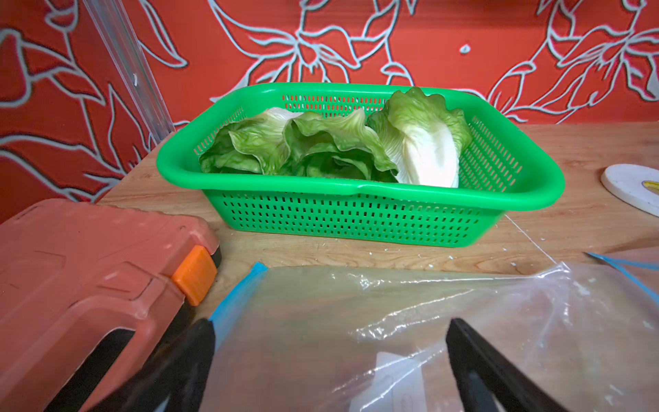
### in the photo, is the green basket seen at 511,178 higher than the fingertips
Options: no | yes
yes

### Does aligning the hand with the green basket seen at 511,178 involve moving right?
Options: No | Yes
Yes

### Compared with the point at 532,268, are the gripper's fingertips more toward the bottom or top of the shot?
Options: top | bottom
bottom

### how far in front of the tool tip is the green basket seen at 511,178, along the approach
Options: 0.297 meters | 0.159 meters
0.159 meters

